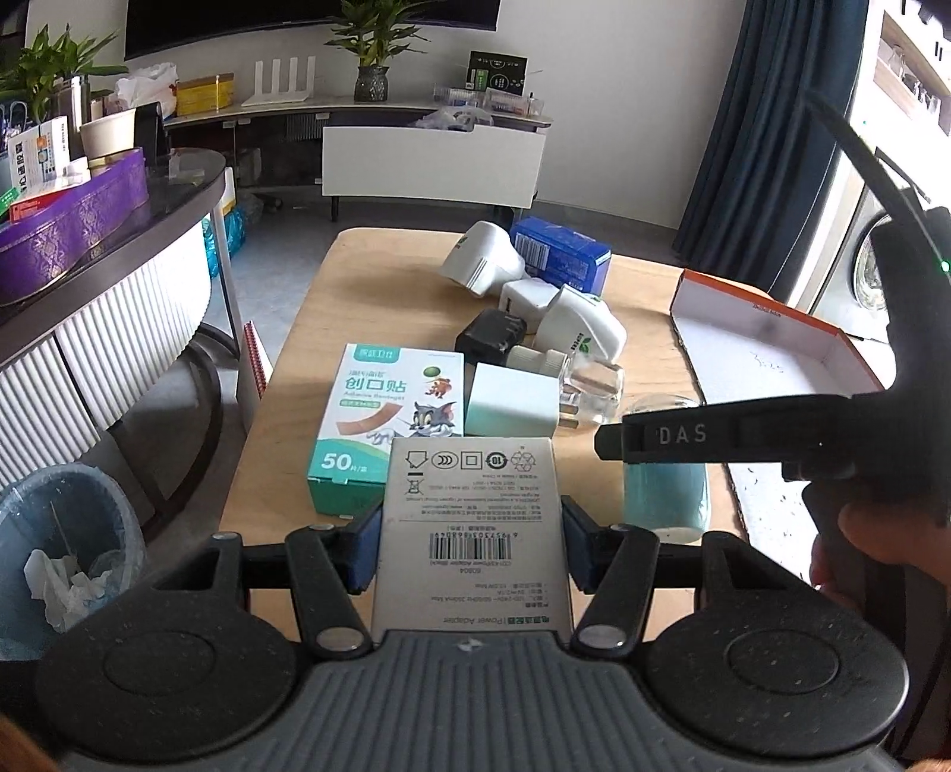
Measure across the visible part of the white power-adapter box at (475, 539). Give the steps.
True size ≈ 5.2 cm
Edge pixels: (380, 539), (563, 539)
Size in pixels = 563 - 380 = 183 px
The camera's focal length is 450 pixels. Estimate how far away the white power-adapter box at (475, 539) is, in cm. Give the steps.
Depth = focal length * true size / size in pixels = 450 * 5.2 / 183 = 12.8 cm
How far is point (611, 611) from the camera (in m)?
0.067
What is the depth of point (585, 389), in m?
0.262
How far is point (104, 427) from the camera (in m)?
0.364
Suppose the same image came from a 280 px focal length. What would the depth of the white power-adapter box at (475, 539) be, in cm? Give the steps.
Depth = focal length * true size / size in pixels = 280 * 5.2 / 183 = 8.0 cm
